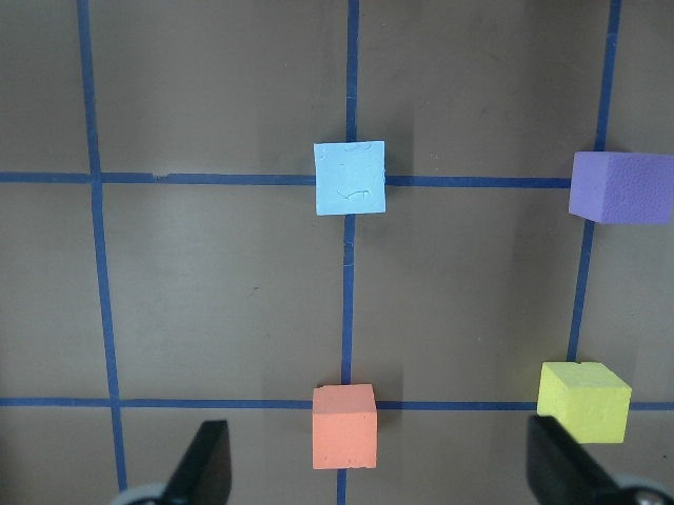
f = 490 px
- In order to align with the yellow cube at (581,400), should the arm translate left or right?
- right
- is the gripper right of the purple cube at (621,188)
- no
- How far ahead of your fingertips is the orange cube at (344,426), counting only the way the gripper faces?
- 29.2 cm
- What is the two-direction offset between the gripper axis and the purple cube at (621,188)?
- 22.7 cm to the right, then 8.3 cm up
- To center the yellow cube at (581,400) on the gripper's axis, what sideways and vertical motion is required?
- 21.7 cm to the right, then 11.5 cm down
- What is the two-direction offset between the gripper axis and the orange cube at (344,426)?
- 0.7 cm to the left, then 14.1 cm down
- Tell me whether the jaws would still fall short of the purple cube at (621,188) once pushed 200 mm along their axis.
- yes
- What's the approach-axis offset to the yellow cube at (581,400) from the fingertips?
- 29.2 cm
